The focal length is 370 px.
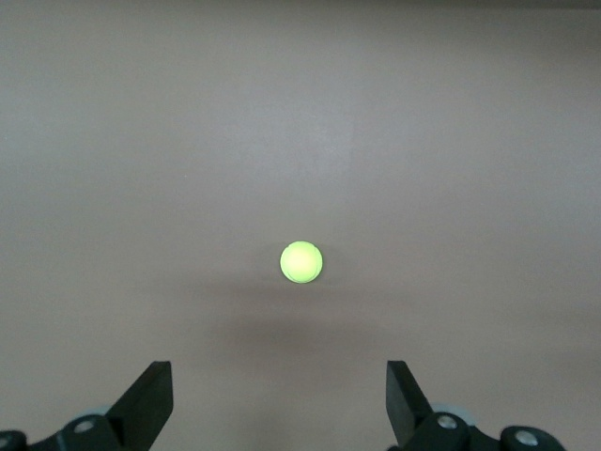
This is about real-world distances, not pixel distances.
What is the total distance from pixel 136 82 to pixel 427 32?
47.5 cm

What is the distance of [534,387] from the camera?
616 mm

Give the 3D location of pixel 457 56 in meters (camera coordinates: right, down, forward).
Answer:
(0.246, -0.275, 0.575)

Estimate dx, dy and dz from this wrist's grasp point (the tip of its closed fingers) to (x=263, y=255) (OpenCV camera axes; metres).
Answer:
(-0.057, -0.020, 0.447)

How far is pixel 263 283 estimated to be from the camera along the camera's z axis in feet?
2.018

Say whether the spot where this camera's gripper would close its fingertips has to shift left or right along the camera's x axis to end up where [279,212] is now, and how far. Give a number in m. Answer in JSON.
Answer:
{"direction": "left", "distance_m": 0.029}

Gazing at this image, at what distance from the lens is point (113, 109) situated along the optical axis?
59.5 cm

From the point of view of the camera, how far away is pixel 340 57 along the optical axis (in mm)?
579

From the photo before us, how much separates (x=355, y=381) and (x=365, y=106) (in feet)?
1.515

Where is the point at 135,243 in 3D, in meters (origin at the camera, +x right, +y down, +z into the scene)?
(-0.284, 0.024, 0.613)

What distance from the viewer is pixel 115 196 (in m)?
0.607

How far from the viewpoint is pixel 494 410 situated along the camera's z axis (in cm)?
62.0

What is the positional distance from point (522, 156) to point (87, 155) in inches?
28.17

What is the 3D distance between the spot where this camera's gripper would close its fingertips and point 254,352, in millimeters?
488

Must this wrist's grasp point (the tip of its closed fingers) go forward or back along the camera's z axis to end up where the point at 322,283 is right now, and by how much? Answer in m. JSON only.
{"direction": "forward", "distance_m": 0.449}

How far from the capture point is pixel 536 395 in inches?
24.30

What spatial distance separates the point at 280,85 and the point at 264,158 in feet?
0.393

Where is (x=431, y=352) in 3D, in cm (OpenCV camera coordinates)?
(21.8, 20.9, 61.6)

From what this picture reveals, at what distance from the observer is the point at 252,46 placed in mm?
580

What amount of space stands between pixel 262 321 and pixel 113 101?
44.1 cm

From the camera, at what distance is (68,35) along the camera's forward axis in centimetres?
58.6

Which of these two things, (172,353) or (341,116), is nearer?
(341,116)

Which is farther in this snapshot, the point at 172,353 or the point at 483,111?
the point at 172,353

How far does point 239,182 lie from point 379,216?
0.781 feet
